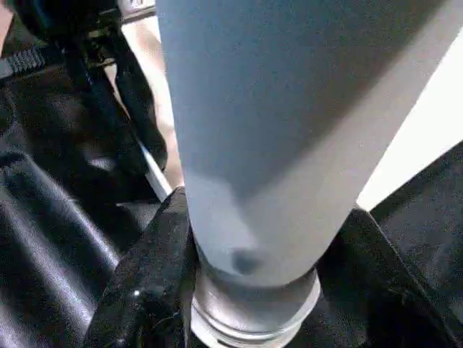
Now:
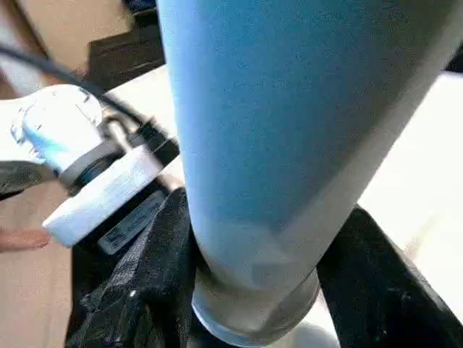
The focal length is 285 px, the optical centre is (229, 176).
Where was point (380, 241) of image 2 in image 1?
on the gripper
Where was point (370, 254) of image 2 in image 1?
on the gripper
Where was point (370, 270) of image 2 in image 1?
on the gripper
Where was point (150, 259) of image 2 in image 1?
on the gripper
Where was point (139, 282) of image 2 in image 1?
on the gripper
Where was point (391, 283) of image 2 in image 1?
on the gripper
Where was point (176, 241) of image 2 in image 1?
on the gripper
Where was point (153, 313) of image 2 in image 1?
on the gripper
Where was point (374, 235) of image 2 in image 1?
on the gripper
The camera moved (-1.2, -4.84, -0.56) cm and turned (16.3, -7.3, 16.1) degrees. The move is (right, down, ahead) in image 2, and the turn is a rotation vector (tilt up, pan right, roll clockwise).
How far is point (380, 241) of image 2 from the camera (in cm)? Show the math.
Same point in image 1: it moves with the camera, so can't triangulate
Estimated depth ≈ 7.3 cm
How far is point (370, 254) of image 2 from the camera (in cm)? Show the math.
Same point in image 1: it moves with the camera, so can't triangulate
Estimated depth ≈ 7.0 cm
